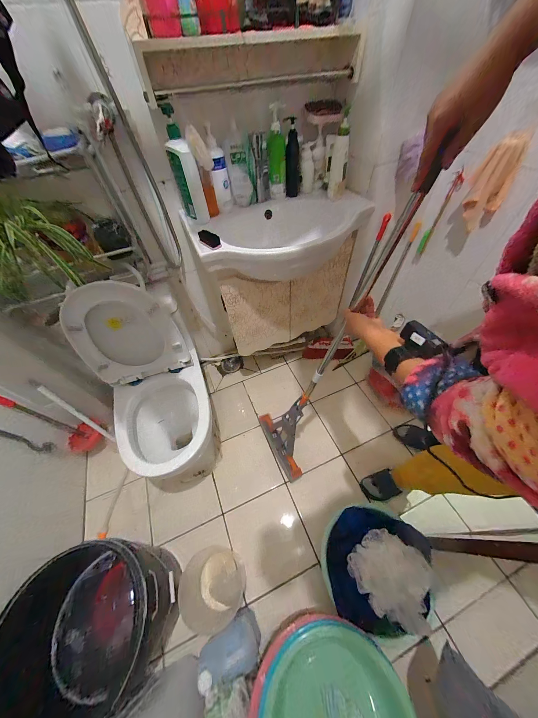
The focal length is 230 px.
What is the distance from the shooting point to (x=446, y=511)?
3.157ft

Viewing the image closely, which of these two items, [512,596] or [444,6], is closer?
[444,6]

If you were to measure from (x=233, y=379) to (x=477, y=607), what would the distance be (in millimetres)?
1428

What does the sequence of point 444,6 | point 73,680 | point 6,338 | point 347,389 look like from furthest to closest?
1. point 347,389
2. point 6,338
3. point 73,680
4. point 444,6

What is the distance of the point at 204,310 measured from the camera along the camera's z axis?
125.1 cm

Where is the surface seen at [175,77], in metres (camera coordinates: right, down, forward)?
(-0.244, -0.738, 0.612)

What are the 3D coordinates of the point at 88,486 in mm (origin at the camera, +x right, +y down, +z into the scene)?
(-853, 602, 1101)

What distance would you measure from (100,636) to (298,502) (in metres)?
0.752

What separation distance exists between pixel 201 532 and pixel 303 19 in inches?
66.42

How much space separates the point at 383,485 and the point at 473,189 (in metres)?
1.186

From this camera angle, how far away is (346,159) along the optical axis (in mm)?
786

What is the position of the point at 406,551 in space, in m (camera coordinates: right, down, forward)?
(0.436, 0.610, 0.741)

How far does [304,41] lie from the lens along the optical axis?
0.613 m

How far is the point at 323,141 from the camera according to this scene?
0.817 metres

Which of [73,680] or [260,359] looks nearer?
[73,680]

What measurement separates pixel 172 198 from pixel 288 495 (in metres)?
1.317

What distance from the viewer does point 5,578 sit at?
75.7 cm

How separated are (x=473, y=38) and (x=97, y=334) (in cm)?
138.6

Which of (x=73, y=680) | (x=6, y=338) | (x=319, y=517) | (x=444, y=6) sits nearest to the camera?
(x=444, y=6)

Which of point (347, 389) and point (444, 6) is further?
point (347, 389)

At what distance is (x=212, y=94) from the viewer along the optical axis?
0.625 m

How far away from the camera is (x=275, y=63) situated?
2.031ft

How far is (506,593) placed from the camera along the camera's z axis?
0.844 meters
